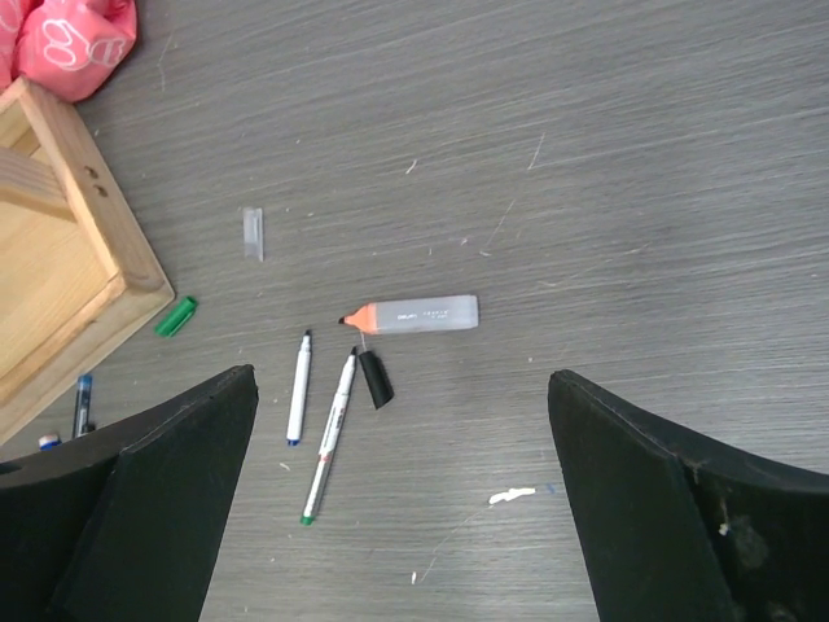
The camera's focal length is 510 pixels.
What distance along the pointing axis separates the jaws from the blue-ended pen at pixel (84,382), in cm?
15.8 centimeters

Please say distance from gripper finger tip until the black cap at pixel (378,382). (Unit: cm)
21.9 centimeters

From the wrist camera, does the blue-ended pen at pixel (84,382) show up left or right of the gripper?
left

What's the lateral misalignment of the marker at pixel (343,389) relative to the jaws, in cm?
4.5 centimeters to the left

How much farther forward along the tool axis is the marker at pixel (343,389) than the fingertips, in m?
0.118 meters

